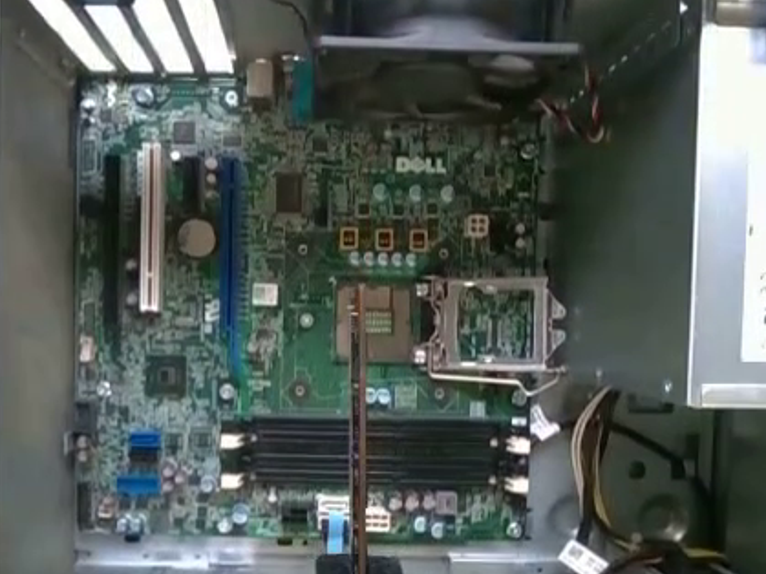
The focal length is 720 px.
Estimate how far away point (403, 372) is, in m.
0.390
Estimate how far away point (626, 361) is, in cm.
29.7
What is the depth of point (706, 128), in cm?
24.3
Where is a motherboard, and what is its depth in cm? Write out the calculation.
Position in the image: (236, 220)
Opposite edges: (77, 307), (543, 320)
Size in the image = sqrt((543 - 77)**2 + (320 - 307)**2) = 466 px
Real size ~ 24.4 cm
Distance from the camera = focal length * real size / size in the image = 720 * 24.4 / 466 = 37.7 cm
